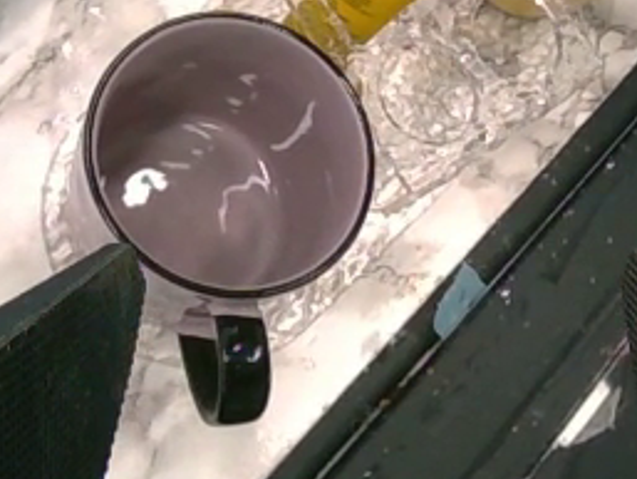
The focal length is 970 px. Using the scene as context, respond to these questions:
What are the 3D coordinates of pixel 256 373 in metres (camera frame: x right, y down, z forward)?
(-0.017, 0.039, 0.294)

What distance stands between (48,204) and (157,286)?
0.092m

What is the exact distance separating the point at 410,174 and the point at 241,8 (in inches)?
3.92

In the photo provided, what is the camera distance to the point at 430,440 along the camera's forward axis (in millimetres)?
392

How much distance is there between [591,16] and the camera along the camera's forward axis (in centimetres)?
46.6

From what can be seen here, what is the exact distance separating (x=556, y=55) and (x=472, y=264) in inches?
4.55

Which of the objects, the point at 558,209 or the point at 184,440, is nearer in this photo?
the point at 184,440

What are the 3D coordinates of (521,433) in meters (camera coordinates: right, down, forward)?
(0.085, 0.080, 0.404)

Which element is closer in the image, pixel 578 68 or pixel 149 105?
pixel 149 105

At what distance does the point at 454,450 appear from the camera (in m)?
0.394

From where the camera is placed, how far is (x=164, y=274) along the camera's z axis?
0.915 ft

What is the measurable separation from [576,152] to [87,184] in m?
0.251

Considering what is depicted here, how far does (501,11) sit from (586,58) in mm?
50

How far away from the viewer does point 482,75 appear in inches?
17.17

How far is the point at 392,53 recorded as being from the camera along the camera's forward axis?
1.391ft

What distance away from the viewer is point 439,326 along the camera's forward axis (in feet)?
1.337

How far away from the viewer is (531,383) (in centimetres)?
41.2

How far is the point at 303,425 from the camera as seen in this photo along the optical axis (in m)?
0.377

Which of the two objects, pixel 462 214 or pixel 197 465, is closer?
pixel 197 465

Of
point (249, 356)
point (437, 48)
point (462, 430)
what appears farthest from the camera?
point (437, 48)

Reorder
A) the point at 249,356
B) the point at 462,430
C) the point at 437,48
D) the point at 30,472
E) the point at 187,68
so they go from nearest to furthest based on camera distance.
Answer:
the point at 30,472 < the point at 249,356 < the point at 187,68 < the point at 462,430 < the point at 437,48

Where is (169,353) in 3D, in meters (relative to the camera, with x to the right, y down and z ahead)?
(-0.053, 0.041, 0.366)

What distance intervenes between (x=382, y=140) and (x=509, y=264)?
7.8 centimetres
